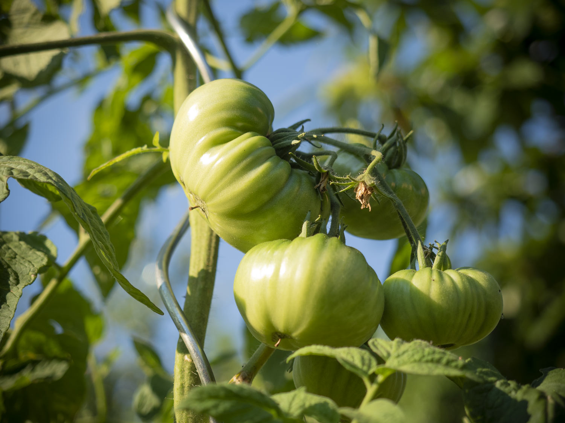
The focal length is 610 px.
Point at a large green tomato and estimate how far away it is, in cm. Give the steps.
Location: (237, 165)
Edges: (195, 91), (280, 238)
Apparent size = sqrt((280 - 195)^2 + (238 - 91)^2) = 170 px
True size ≈ 8.7 cm
Depth = focal length * true size / apparent size = 610 * 8.7 / 170 = 31.2 cm
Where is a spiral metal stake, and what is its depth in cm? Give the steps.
Location: (189, 43)
Edges: (168, 7), (211, 80)
Apparent size = sqrt((211 - 168)^2 + (80 - 7)^2) = 85 px
True size ≈ 5.7 cm
Depth = focal length * true size / apparent size = 610 * 5.7 / 85 = 40.9 cm
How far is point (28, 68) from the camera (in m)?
0.472
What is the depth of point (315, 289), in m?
0.274
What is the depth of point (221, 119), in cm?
31.7
